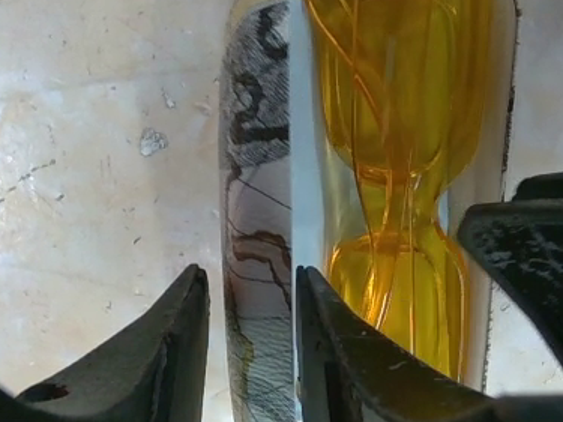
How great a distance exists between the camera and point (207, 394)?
0.715ft

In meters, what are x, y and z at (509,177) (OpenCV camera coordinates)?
(0.076, -0.011, 0.199)

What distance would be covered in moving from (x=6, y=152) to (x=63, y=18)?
1.84 inches

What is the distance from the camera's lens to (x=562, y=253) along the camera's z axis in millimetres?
124

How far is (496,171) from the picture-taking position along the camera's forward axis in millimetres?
189

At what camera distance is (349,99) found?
16.4cm

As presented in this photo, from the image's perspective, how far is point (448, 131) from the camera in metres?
0.164

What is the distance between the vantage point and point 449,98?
161 millimetres

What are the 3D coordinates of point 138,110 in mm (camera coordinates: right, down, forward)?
(-45, -32, 183)

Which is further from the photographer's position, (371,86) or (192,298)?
(371,86)

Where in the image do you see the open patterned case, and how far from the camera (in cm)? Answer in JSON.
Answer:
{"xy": [257, 223], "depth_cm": 12.2}

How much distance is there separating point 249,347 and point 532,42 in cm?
13.0

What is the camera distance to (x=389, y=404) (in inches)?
2.69

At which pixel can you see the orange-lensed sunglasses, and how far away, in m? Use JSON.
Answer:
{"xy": [400, 101], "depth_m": 0.162}

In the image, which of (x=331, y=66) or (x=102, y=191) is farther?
(x=102, y=191)

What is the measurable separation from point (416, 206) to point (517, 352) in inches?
3.42

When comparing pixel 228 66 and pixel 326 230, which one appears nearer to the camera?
pixel 228 66

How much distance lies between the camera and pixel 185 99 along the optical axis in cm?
18.3

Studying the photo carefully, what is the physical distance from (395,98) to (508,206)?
45 mm
